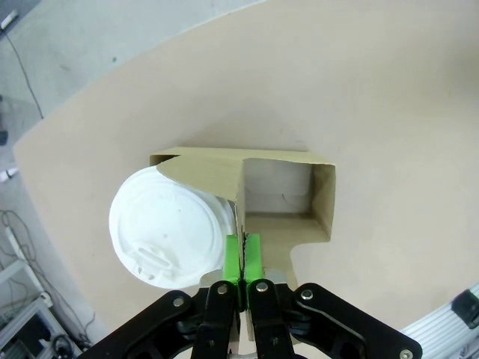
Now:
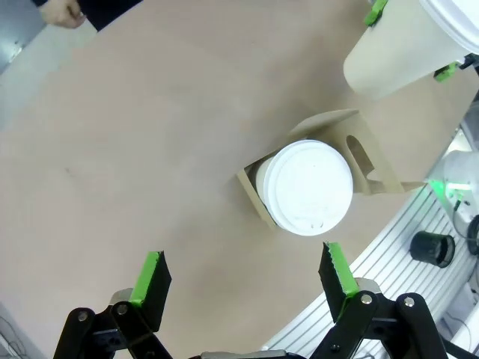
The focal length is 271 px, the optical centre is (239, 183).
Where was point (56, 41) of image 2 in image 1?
out of view
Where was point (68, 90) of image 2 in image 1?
[236, 54]
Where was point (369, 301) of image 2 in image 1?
on the gripper
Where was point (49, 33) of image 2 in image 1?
out of view
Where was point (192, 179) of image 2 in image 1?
[354, 218]
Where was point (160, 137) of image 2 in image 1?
[340, 164]
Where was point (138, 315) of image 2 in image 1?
on the gripper
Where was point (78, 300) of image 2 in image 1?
hidden
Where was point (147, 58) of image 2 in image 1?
[350, 60]
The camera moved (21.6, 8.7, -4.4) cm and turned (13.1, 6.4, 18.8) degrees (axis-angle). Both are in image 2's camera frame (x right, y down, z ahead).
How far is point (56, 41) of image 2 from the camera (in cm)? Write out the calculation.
In image 1: out of view, so can't triangulate
Depth by eye ≈ 112.8 cm
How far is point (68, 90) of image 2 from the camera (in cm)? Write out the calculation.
In image 1: (236, 54)
Lens distortion: too large to triangulate
Depth by eye ≈ 38.6 cm
